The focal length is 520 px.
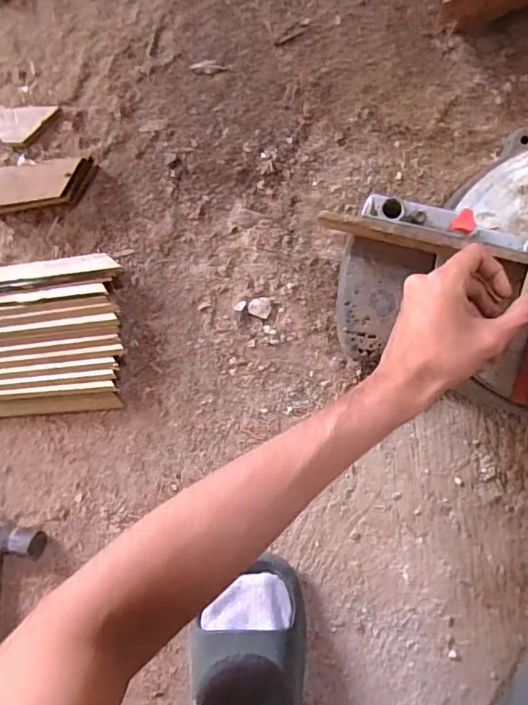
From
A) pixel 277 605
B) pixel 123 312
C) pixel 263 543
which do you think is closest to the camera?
pixel 263 543

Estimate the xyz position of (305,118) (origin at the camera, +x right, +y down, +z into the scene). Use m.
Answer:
(0.040, -0.225, 0.504)

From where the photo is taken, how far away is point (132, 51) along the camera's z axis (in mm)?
531

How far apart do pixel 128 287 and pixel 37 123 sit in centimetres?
18.8

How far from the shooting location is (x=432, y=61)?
490 mm

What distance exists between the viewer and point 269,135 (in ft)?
1.674

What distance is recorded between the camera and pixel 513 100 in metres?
0.481

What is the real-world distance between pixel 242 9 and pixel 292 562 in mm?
546

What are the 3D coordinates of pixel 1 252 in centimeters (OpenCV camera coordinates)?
(-27.7, -10.5, 55.7)

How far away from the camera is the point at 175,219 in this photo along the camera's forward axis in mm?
529

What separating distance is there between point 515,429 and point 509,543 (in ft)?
0.358

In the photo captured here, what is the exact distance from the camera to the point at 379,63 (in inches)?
19.56

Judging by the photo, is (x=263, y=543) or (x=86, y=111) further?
(x=86, y=111)

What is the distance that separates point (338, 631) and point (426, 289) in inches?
13.78

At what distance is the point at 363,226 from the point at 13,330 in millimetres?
355

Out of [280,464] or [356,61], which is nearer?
[280,464]

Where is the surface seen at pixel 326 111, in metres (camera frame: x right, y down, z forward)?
(0.060, -0.229, 0.500)

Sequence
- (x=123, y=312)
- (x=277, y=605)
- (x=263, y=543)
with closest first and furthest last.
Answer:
1. (x=263, y=543)
2. (x=277, y=605)
3. (x=123, y=312)

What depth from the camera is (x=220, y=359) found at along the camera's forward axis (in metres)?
0.521

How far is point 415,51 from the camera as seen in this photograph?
19.39 inches

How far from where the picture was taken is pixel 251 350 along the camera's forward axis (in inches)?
20.31

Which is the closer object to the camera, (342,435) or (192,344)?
(342,435)

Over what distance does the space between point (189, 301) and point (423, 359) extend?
25.2cm
